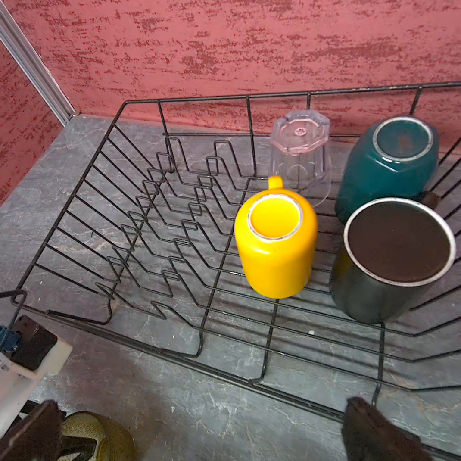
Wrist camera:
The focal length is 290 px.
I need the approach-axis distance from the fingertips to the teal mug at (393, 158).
20.3cm from the fingertips.
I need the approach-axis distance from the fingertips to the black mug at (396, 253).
14.8cm from the fingertips.
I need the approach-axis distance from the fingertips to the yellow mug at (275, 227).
19.3cm from the fingertips.
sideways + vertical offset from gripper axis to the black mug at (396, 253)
The gripper should go 16.6cm to the right and 2.2cm down.
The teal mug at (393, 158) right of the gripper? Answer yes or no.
Yes
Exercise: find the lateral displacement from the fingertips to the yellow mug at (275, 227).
7.7cm to the right, roughly.
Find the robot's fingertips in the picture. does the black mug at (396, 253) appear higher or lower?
In the picture, the black mug at (396, 253) appears higher than the robot's fingertips.
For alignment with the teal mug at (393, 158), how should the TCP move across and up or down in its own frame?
The sideways and vertical offset from the gripper's axis to the teal mug at (393, 158) is 17.8cm to the right and 4.0cm up.
